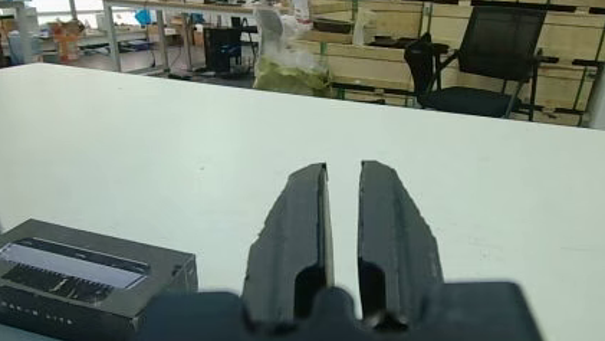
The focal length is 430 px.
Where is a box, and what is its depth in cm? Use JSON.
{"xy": [72, 282], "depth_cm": 21.5}
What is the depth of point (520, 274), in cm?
29.3
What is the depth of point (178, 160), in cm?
45.5
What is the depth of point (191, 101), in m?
0.68
